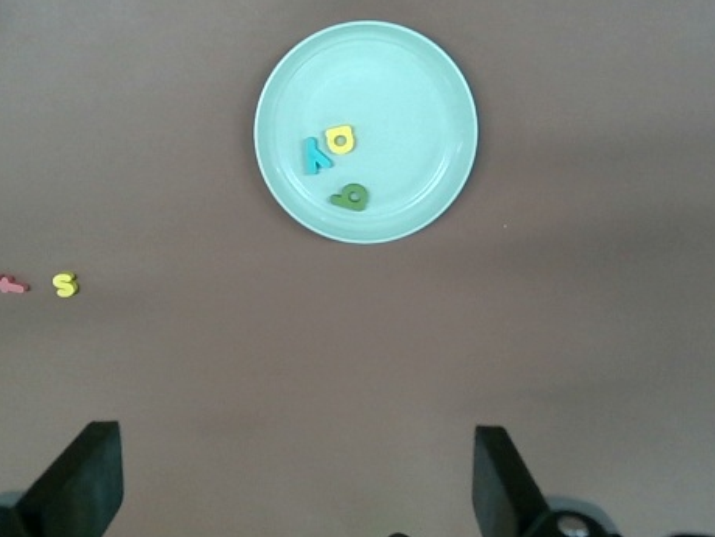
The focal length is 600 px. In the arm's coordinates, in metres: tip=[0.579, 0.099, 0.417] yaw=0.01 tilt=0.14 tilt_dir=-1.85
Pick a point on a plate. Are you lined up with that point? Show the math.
Plate: pixel (372, 182)
Where the gripper would land: (344, 173)
Error right in the image: about 0.025 m
Error up in the image: about -0.009 m
Image right, in the arm's axes = (cos(yaw), sin(yaw)) = (cos(0.01), sin(0.01)) = (1.000, 0.010)
Image up, in the arm's axes = (-sin(yaw), cos(yaw)) = (-0.010, 1.000)
Move = error right * image right + error up * image up = 0.025 * (1.000, 0.010) + (-0.009) * (-0.010, 1.000) = (0.025, -0.009) m
New position = tip + move = (0.579, 0.099) + (0.025, -0.009) = (0.604, 0.090) m
Length of the move = sqrt(0.025^2 + (-0.009)^2) = 0.027 m
Lined up (within 0.02 m)? 0.027 >= 0.02, so no
